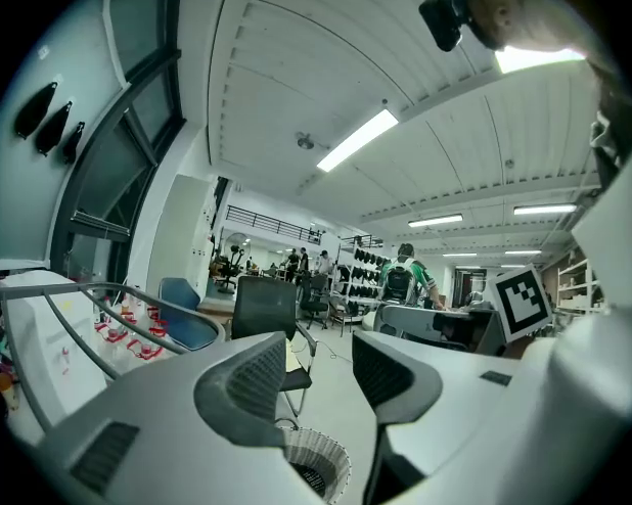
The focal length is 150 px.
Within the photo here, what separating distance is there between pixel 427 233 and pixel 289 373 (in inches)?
190.64

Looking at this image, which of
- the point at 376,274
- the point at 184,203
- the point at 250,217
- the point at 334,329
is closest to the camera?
the point at 184,203

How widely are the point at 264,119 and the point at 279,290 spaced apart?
213.9cm

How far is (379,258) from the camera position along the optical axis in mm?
3775

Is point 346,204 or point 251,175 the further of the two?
point 346,204

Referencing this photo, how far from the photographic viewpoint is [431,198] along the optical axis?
8.491 ft

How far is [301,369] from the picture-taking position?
0.841 m

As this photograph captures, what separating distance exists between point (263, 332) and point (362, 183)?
2.819m

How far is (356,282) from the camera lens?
3393 millimetres

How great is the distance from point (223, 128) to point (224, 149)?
54.1 centimetres

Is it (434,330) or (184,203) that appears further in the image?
(184,203)

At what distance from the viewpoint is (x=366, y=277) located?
11.541 feet

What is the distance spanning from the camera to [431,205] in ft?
8.511

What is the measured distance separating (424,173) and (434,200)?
847 millimetres

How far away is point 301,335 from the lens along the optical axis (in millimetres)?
2382

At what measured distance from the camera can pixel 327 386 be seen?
1.213 metres

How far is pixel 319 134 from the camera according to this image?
1794 mm

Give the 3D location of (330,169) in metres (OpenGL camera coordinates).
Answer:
(0.200, 1.145, -1.975)

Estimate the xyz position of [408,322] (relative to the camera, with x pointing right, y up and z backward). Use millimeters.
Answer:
(109, -83, -157)

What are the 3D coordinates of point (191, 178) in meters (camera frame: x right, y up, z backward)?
(-1.359, 0.817, -1.347)

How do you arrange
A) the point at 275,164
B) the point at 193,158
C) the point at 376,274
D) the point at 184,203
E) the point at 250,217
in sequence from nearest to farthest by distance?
the point at 184,203
the point at 193,158
the point at 275,164
the point at 376,274
the point at 250,217

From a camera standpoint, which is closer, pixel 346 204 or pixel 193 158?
pixel 193 158

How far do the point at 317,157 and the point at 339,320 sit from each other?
323.8 centimetres
